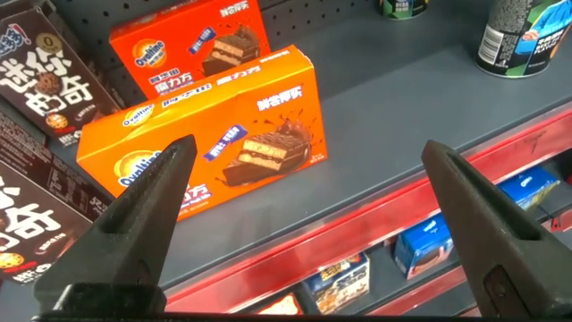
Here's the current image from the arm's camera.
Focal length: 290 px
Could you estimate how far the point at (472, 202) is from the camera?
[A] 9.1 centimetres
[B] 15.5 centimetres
[A]
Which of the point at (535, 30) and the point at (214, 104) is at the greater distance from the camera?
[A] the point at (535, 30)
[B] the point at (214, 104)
[A]
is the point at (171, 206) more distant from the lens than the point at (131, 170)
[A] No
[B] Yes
[A]
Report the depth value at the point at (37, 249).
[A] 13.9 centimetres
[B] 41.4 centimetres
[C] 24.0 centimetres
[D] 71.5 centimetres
[C]
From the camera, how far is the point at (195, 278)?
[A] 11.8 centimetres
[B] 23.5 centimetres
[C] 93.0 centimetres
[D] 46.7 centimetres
[B]
